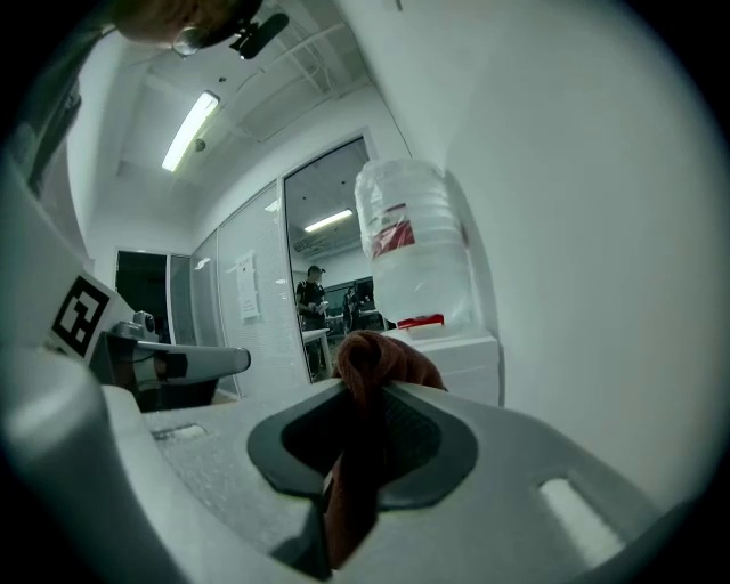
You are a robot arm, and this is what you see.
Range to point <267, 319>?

about 147.1 cm

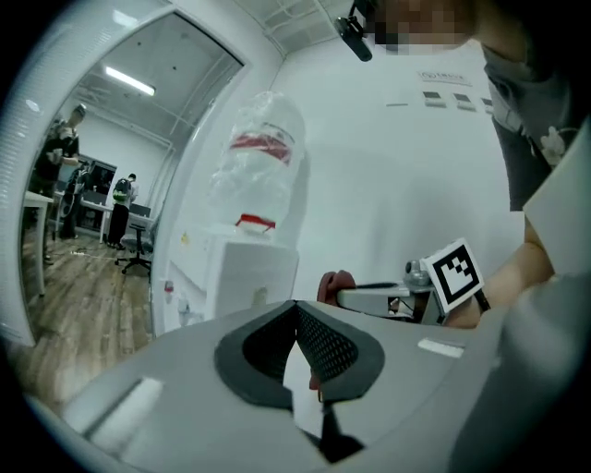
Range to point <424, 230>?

about 28.8 cm

